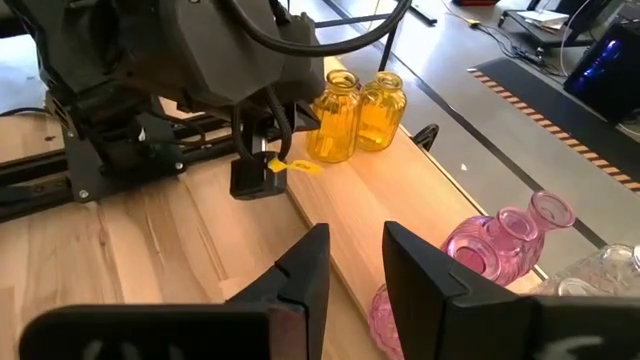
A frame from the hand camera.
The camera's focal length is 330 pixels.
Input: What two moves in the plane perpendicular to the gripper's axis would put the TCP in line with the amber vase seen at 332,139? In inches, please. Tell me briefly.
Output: Move 0.1 inches to the left and 1.5 inches down.
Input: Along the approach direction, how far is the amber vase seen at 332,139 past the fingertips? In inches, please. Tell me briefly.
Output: Looks like 11.6 inches.
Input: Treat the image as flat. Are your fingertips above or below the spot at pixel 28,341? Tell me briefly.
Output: In the image, the fingertips are above the spot at pixel 28,341.
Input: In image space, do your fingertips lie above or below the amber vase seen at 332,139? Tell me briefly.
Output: In the shot, the fingertips are below the amber vase seen at 332,139.
